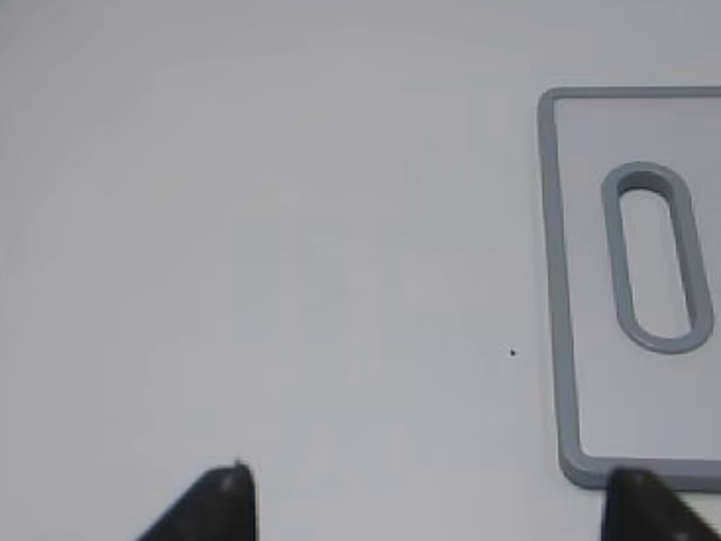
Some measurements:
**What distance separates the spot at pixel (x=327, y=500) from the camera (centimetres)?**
36.8 cm

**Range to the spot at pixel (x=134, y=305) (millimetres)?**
438 mm

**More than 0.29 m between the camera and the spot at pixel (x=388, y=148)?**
yes

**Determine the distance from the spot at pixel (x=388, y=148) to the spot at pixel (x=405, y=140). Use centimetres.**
1.0 cm

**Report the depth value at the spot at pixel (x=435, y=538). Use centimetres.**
35.5 cm

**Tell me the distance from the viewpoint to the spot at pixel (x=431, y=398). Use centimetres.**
39.4 cm

